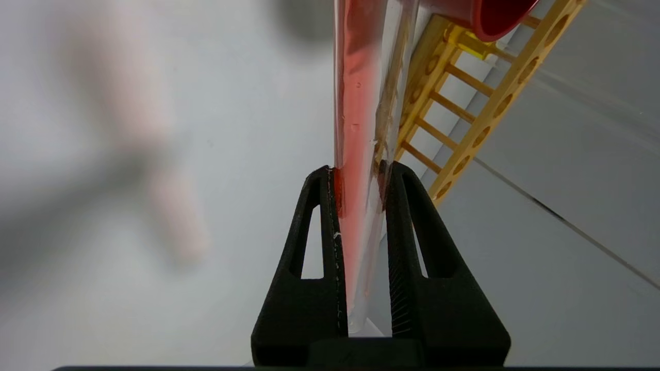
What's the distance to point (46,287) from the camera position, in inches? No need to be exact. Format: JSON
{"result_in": 7}
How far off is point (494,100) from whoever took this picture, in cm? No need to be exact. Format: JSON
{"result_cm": 25}
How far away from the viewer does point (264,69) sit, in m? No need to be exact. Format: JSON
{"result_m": 0.19}
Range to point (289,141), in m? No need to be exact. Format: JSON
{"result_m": 0.25}
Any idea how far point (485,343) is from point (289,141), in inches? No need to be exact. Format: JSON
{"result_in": 8}
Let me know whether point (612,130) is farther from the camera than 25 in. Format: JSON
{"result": false}
